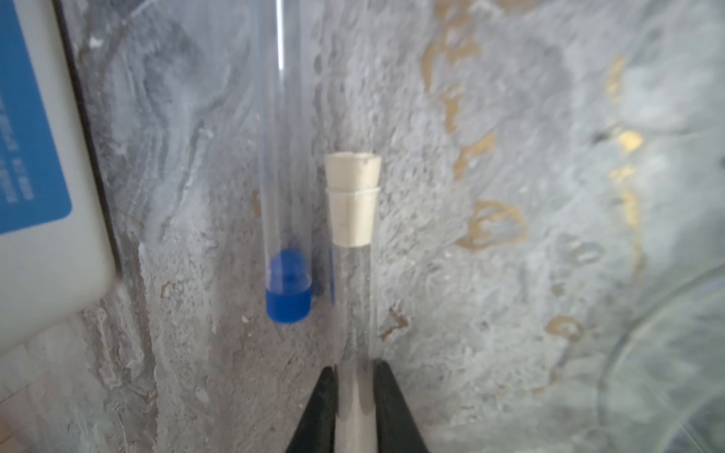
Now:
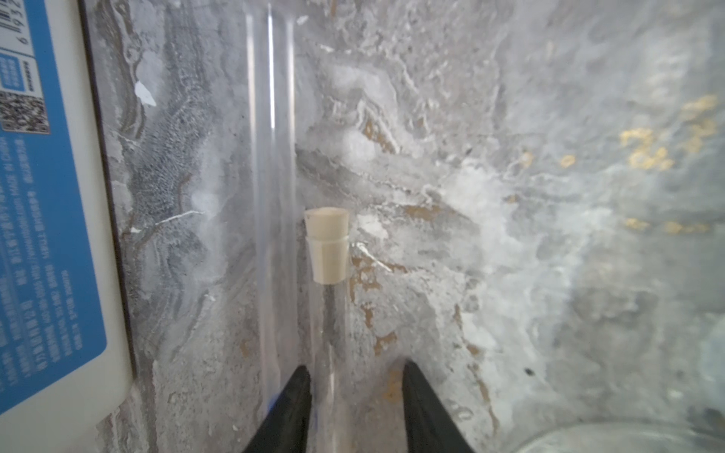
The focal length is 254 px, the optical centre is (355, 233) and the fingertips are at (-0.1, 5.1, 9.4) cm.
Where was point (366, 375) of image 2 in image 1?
[435, 216]
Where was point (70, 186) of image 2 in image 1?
out of view
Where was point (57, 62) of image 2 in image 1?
out of view
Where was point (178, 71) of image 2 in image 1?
out of view
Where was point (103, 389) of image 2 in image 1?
[76, 268]
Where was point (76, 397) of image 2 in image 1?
[37, 267]
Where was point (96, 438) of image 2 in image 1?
[85, 352]
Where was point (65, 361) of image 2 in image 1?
[9, 209]
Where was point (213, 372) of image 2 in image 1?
[215, 247]
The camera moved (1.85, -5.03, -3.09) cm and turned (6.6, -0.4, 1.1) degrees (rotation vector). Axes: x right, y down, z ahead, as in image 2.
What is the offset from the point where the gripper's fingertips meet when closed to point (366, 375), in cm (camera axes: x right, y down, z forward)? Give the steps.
Same point in image 1: (435, 216)
Lens distortion: small
Corrected for the turn = (435, 216) rotated by (-6.6, 0.4, -1.1) degrees = (437, 244)
Disparity in y = 244 - 375 = -131 px
Pixels from centre = 244 - 233 = 11 px
Depth = (focal length * move down - pixels from centre * move ahead) / disparity = (254 * (-5.03) - 11 * (-3.09)) / (-131) = (-1277.62 - (-33.99)) / (-131) = -1243.63 / (-131) = 9.5 cm
Right of the camera ~ 0.4 cm
Down from the camera ~ 5.0 cm
From the fingertips = (right, down, depth) - fingertips = (0.4, 5.0, 9.5) - (-0.1, 5.1, 9.4) = (0.5, -0.1, 0.1) cm
Would the fingertips close on that exact spot? yes
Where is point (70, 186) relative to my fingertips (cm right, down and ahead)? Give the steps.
Same point in image 1: out of view, so can't triangulate
Depth by eye ~ 10.8 cm
Right of the camera = (x - centre x) * depth / focal length = (70 - 355) * 10.8 / 254 = -12.1 cm
Down from the camera = (y - centre y) * depth / focal length = (186 - 233) * 10.8 / 254 = -2.0 cm
From the fingertips = (right, down, depth) - fingertips = (-12.1, -2.0, 10.8) - (-0.1, 5.1, 9.4) = (-12.0, -7.1, 1.4) cm
Would the fingertips close on that exact spot? no
